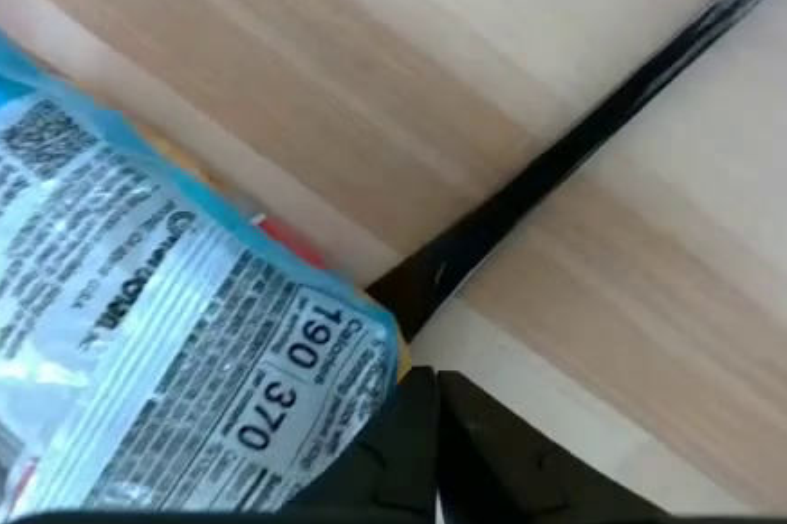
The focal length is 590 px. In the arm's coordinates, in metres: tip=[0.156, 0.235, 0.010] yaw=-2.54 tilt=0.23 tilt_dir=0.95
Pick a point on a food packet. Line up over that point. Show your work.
Food packet: at (148, 369)
Where the gripper would land: (452, 336)
Gap right in the picture: about -0.047 m
Gap up in the picture: about 0.009 m (measured parallel to the ground, though from here the point appears below the landing spot)
Picture right, in the arm's axes = (cos(yaw), sin(yaw)) = (cos(-2.54), sin(-2.54)) = (-0.824, -0.566)
Picture up, in the arm's axes = (-sin(yaw), cos(yaw)) = (0.566, -0.824)
Move = gap right * picture right + gap up * picture up = -0.047 * (-0.824, -0.566) + 0.009 * (0.566, -0.824) = (0.044, 0.019) m
Goal = tip + move = (0.156, 0.235) + (0.044, 0.019) = (0.200, 0.254) m
Distance to move = sqrt(0.044^2 + 0.019^2) = 0.048 m
Already lined up (within 0.02 m)? 0.048 >= 0.02, so no
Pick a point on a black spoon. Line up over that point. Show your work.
Black spoon: at (428, 275)
Where the gripper would land: (452, 336)
Gap right in the picture: about -0.006 m
Gap up in the picture: about 0.014 m
Picture right, in the arm's axes = (cos(yaw), sin(yaw)) = (cos(-2.54), sin(-2.54)) = (-0.824, -0.566)
Picture up, in the arm's axes = (-sin(yaw), cos(yaw)) = (0.566, -0.824)
Move = gap right * picture right + gap up * picture up = -0.006 * (-0.824, -0.566) + 0.014 * (0.566, -0.824) = (0.013, -0.008) m
Goal = tip + move = (0.156, 0.235) + (0.013, -0.008) = (0.169, 0.227) m
Distance to move = sqrt(0.013^2 + (-0.008)^2) = 0.015 m
Already lined up (within 0.02 m)? 0.015 < 0.02, so yes
